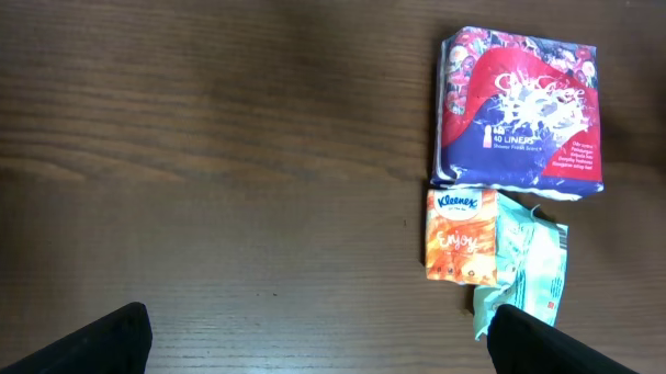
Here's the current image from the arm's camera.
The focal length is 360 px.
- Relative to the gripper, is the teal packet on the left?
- no
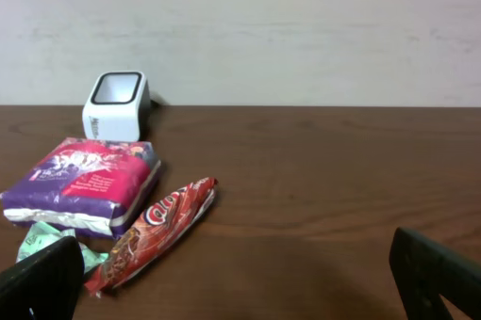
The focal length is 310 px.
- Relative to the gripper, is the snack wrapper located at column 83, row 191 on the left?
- yes
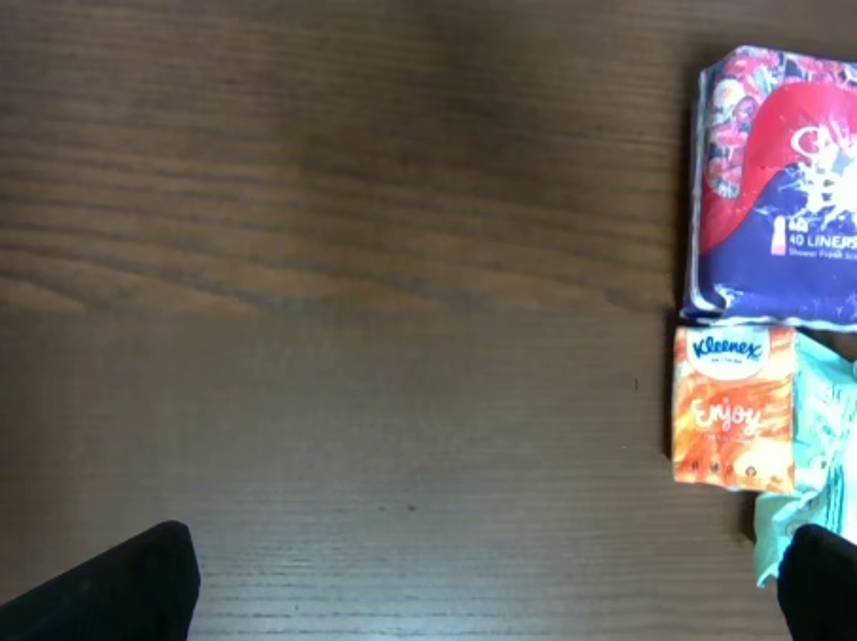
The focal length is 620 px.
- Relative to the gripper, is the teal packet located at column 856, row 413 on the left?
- no
